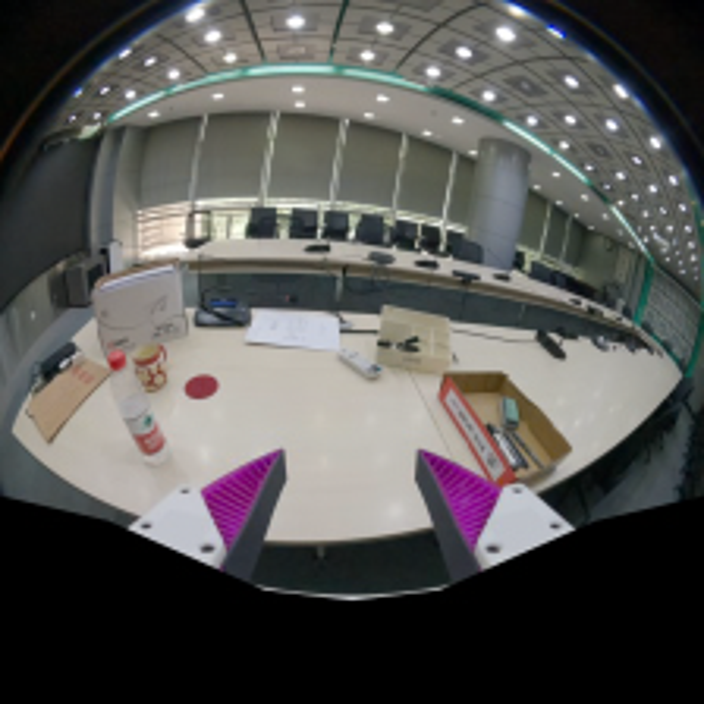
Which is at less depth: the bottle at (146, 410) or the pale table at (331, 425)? the bottle
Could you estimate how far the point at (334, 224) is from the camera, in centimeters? about 476.0 cm
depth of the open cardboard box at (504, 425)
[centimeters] about 59.0 cm
